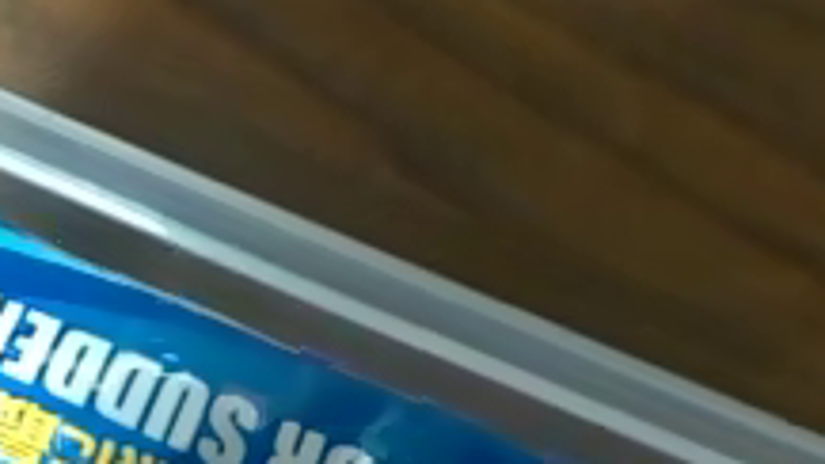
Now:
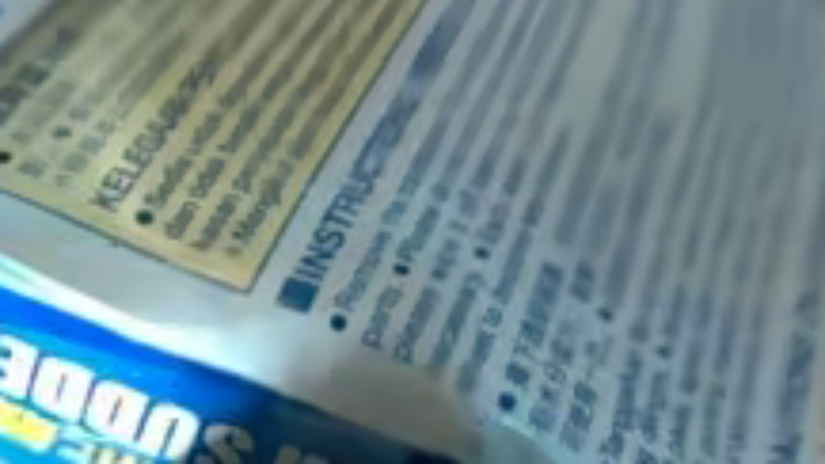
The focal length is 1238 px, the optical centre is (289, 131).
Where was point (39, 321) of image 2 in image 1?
moved
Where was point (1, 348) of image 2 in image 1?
moved
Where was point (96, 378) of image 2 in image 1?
moved
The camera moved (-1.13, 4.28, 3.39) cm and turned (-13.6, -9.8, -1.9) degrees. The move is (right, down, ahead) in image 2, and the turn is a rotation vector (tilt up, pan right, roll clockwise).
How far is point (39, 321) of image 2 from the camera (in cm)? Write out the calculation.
Match in image 1: it moved, so can't triangulate
Depth ≈ 9.3 cm
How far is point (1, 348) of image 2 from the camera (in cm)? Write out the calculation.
Match in image 1: it moved, so can't triangulate
Depth ≈ 9.6 cm
